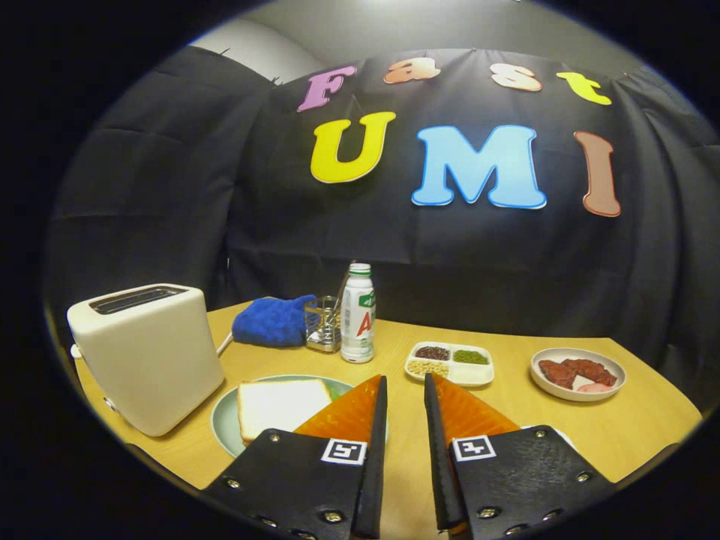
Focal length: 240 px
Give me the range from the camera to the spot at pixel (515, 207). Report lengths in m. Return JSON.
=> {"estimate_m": 0.483}
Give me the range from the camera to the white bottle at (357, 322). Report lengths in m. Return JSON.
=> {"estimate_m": 0.411}
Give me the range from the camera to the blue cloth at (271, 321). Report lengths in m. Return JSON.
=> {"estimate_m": 0.466}
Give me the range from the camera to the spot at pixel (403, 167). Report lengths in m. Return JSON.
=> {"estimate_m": 0.628}
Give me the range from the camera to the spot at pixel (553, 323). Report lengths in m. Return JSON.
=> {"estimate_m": 0.458}
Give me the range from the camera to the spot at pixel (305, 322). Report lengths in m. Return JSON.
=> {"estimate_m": 0.475}
